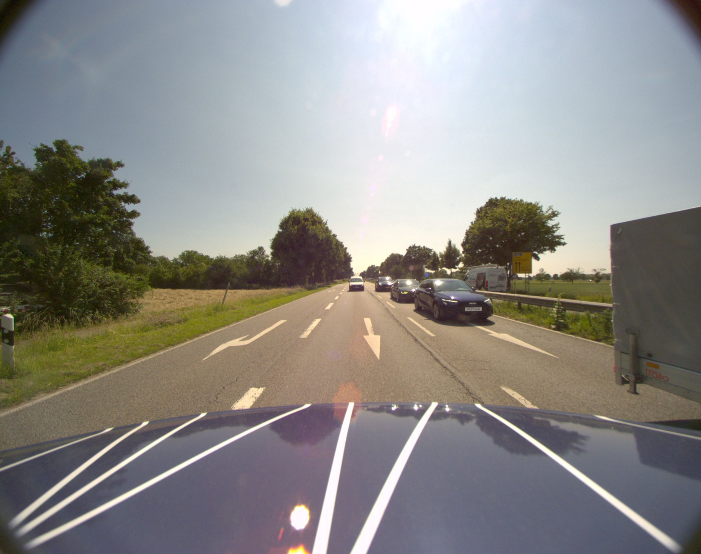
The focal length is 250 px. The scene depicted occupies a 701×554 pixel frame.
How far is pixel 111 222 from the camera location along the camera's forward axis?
16.4 metres

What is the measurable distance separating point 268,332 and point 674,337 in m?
7.95

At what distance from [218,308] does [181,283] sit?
2422 inches

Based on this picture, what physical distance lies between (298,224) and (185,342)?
34.5 m

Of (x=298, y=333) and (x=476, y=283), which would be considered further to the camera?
(x=476, y=283)

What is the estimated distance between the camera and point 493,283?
2113cm

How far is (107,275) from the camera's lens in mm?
14236

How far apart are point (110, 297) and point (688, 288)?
20.7 meters

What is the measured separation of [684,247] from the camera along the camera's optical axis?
2.08 meters

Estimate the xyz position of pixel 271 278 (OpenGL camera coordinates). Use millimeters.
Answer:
(-20955, 324, -63787)

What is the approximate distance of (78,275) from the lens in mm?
12034

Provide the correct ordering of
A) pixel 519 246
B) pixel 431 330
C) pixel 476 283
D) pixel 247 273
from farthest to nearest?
pixel 247 273
pixel 519 246
pixel 476 283
pixel 431 330

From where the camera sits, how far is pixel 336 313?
1166cm

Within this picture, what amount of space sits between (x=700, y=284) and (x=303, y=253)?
38.2 meters

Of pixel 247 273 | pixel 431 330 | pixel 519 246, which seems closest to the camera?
pixel 431 330

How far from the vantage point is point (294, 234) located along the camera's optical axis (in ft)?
122

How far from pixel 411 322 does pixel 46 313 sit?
15831 millimetres

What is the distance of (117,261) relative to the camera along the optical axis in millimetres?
15757

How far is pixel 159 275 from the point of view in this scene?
62.0 m

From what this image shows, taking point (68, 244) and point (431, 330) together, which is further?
point (68, 244)

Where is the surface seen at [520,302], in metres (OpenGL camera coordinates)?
(6.35, -0.85, -9.25)

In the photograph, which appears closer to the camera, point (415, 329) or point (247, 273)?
point (415, 329)

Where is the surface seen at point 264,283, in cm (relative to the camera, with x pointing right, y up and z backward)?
(-2246, -105, -6309)
